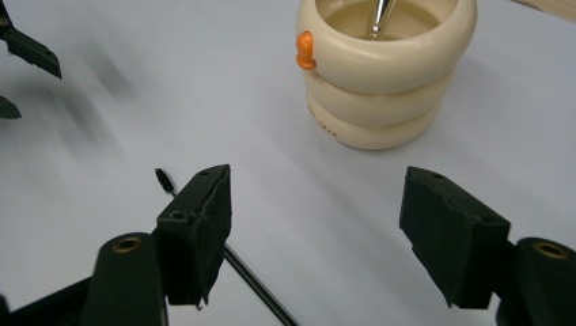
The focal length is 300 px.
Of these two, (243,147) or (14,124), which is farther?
(14,124)

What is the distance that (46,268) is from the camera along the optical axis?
0.770 feet

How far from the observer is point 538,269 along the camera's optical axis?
0.058m

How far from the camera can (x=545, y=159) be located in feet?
0.669

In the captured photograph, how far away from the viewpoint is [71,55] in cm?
35.3

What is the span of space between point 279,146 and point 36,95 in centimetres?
29.7

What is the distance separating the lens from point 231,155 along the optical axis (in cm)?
25.0

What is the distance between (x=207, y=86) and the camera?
29.0 centimetres

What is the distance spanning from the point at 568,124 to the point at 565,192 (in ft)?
0.182

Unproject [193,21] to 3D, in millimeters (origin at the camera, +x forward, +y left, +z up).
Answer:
(340, 108, 166)

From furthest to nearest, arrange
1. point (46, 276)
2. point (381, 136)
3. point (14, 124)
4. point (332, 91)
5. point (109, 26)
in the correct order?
point (109, 26) > point (14, 124) > point (46, 276) > point (381, 136) > point (332, 91)

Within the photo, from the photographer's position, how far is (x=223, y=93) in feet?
0.924

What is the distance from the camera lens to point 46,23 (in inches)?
15.42

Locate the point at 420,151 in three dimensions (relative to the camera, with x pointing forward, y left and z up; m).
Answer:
(0.221, -0.101, 0.010)

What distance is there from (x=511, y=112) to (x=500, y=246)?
0.207 metres

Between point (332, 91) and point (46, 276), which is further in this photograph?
point (46, 276)

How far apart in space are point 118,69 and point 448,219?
358mm
